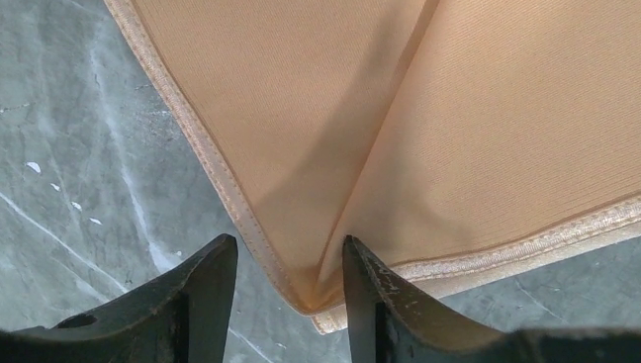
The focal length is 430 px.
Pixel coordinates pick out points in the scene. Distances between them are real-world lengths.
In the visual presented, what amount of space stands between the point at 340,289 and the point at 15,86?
0.14 meters

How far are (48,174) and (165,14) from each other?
8.1cm

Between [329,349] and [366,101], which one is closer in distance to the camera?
[366,101]

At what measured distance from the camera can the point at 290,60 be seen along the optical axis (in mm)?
128

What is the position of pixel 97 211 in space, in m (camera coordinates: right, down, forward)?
(-0.087, 0.012, 0.162)

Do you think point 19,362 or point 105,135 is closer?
point 19,362

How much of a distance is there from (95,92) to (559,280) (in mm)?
171

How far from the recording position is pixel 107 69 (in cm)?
13.8

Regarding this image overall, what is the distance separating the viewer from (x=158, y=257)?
0.549 feet

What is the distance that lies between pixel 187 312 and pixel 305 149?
0.220ft

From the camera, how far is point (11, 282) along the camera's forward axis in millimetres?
185

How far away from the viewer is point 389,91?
0.13m

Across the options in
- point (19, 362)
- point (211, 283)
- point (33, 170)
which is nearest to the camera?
point (19, 362)

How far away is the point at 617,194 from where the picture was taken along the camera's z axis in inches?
5.09

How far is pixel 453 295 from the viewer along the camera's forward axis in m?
0.16

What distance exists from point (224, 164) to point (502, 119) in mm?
88

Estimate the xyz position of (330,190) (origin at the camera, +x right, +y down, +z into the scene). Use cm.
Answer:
(0.3, 0.3, 14.5)

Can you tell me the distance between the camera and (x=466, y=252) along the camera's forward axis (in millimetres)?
143

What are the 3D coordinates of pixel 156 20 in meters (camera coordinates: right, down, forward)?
(-0.049, -0.048, 0.127)

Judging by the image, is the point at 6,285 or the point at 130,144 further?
the point at 6,285

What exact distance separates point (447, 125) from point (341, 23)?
4.3 centimetres

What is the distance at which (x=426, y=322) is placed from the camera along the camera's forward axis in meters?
0.07

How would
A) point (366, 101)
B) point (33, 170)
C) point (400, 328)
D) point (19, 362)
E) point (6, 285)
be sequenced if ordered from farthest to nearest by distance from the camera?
point (6, 285) → point (33, 170) → point (366, 101) → point (400, 328) → point (19, 362)
